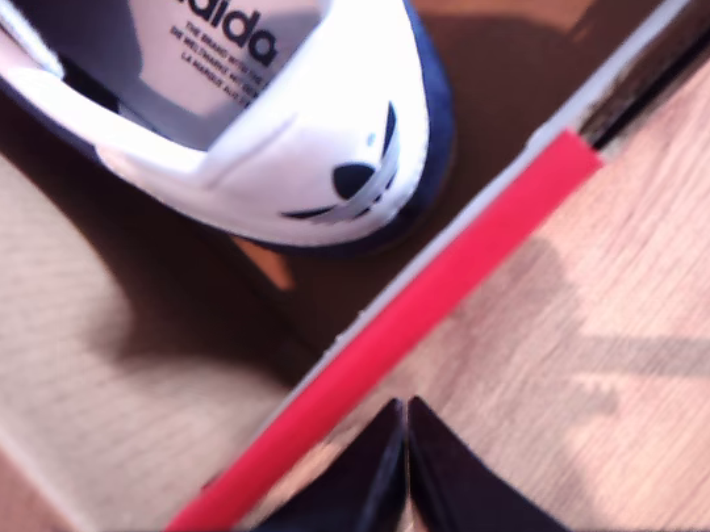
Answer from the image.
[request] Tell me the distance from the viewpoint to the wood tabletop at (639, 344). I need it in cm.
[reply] It's roughly 17.1 centimeters from the lens.
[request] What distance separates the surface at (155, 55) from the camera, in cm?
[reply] About 15.9 centimeters from the camera.
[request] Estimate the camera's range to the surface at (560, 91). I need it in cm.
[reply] Maybe 17.4 centimeters.
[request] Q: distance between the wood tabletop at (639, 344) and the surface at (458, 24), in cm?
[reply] My estimate is 11.0 centimeters.
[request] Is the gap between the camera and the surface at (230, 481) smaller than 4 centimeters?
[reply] no
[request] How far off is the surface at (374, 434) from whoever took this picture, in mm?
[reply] It's roughly 110 millimeters from the lens.
